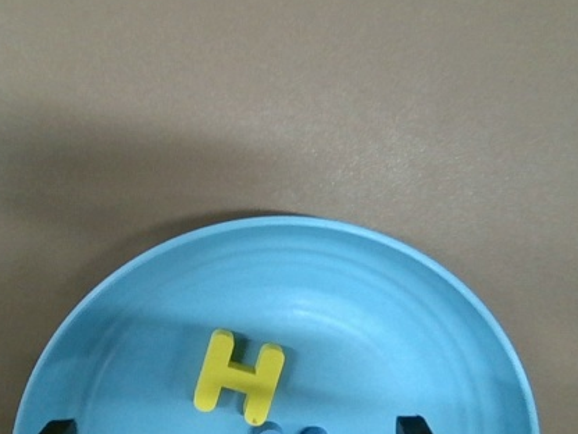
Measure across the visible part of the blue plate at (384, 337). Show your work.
Actual size ≈ 18.1 cm
Opposite edges: (27, 388), (528, 388)
Size in pixels = 528 − 27 = 501 px
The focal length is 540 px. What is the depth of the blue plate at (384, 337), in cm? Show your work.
Depth = focal length × actual size ÷ size in pixels = 540 × 18.1 ÷ 501 = 19.5 cm
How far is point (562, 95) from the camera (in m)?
0.215
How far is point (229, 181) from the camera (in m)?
0.210
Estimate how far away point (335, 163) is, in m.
0.212
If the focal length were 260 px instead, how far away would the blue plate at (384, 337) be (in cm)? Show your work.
Depth = focal length × actual size ÷ size in pixels = 260 × 18.1 ÷ 501 = 9.4 cm
